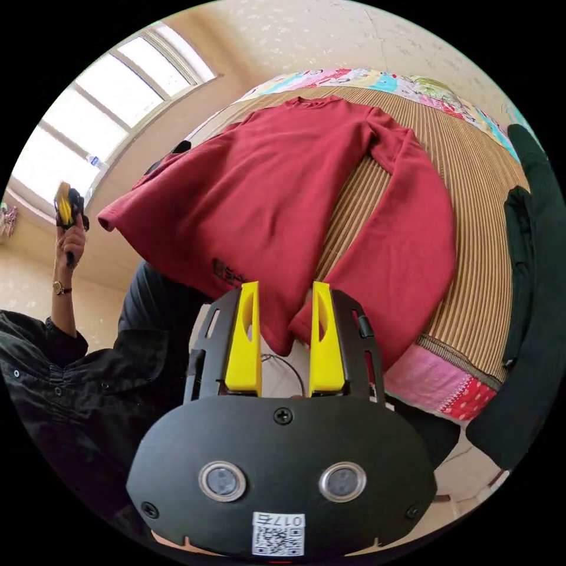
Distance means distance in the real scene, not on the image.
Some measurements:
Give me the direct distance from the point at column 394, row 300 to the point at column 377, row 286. Roughly 0.025 m in a straight line.
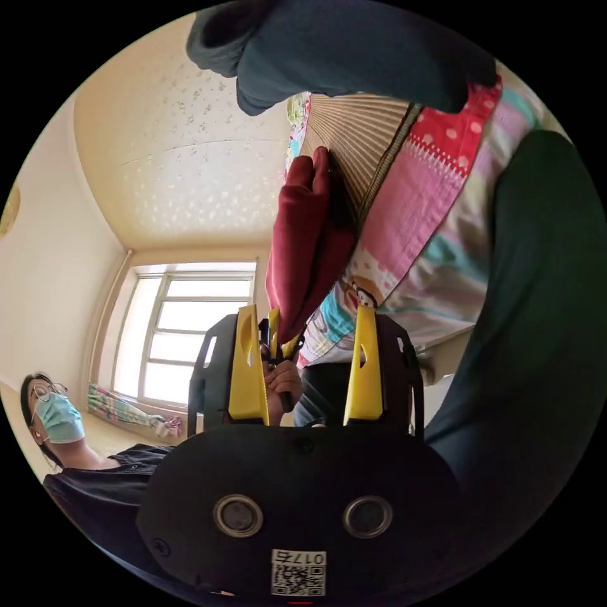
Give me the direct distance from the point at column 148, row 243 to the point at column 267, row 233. Roughly 2.076 m in a straight line.
